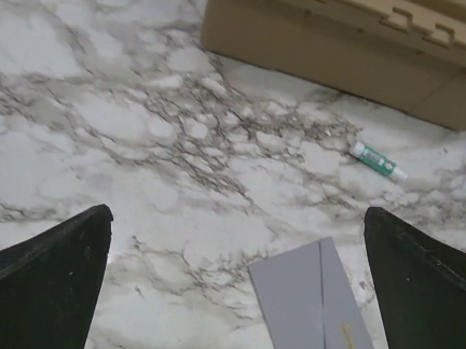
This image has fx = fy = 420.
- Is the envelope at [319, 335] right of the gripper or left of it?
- right
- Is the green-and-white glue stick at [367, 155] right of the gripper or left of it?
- right
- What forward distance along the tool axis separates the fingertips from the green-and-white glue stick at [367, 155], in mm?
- around 284 mm
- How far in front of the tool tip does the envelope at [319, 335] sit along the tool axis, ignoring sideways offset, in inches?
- around 2.8 in
